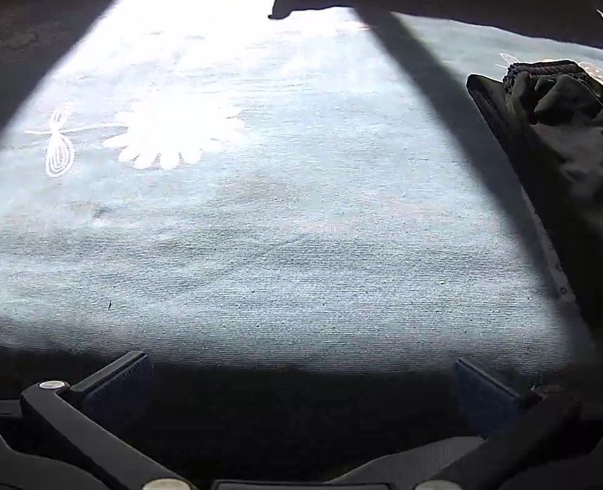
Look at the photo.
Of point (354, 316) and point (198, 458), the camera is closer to point (198, 458).
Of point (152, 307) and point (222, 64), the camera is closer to point (152, 307).
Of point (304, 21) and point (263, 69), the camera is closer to point (263, 69).
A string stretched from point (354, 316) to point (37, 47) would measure 27.1 in.
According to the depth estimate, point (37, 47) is 24.9 in from the camera.
